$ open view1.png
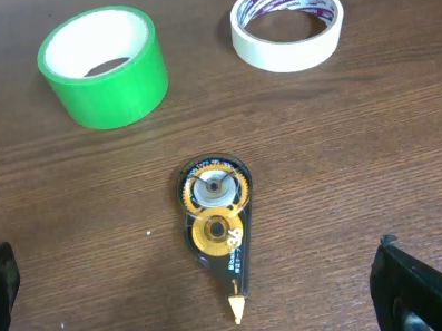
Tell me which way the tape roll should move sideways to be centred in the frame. right
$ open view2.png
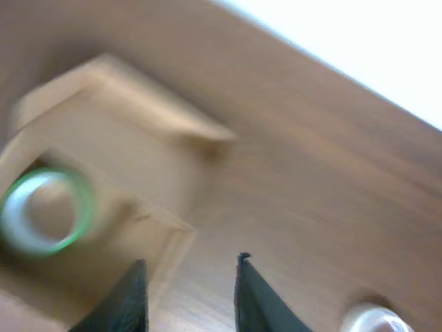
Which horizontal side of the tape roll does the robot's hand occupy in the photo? right
